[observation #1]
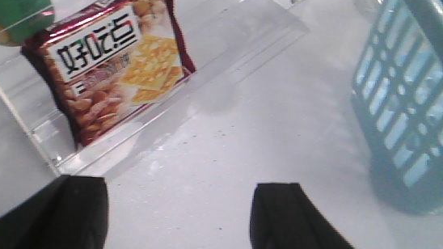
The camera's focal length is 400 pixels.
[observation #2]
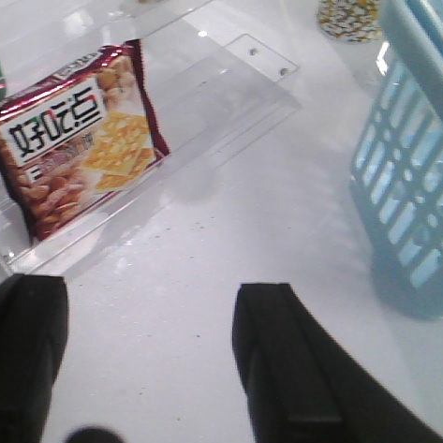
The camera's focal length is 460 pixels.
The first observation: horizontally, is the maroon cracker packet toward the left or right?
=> left
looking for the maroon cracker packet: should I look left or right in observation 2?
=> left
